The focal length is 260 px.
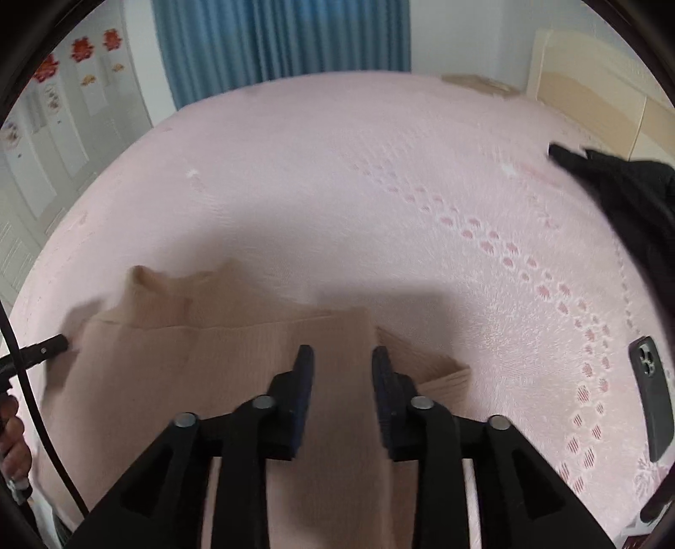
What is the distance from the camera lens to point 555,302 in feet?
0.615

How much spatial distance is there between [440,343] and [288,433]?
141 millimetres

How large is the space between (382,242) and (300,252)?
3.05 inches

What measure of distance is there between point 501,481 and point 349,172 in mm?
346

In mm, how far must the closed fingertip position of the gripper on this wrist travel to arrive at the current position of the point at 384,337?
53

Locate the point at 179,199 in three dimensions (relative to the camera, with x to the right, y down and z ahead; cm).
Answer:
(-25.2, -13.6, 32.9)

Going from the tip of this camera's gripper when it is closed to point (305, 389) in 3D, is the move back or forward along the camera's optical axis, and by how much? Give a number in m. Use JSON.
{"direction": "back", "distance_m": 0.043}

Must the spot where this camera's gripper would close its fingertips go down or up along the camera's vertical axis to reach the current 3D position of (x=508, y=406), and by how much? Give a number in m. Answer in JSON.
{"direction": "down", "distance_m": 0.047}

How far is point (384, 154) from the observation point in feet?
1.150

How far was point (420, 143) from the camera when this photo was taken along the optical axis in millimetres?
377

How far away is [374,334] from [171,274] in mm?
217

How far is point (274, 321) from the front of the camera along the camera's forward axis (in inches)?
6.84

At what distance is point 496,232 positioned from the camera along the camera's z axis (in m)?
0.244

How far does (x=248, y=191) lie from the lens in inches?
12.28

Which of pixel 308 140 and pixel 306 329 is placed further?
pixel 308 140

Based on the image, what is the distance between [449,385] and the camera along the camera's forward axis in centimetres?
14.0

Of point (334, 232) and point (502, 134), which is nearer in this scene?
point (334, 232)

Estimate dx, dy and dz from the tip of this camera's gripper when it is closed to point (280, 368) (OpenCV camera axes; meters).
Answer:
(-0.039, 0.013, 0.021)

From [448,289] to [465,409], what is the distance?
0.326ft

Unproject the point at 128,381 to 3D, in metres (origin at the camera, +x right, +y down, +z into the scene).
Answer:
(-0.189, 0.083, 0.160)

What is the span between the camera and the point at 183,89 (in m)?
1.321

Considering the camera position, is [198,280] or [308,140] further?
[308,140]

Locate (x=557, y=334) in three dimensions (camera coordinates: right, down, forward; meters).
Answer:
(0.190, 0.041, 0.169)

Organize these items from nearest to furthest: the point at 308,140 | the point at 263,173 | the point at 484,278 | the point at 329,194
the point at 484,278 → the point at 329,194 → the point at 263,173 → the point at 308,140

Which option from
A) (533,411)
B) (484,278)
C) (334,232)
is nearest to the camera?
(533,411)

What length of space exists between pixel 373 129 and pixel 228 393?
0.472 meters

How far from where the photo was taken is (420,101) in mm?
563
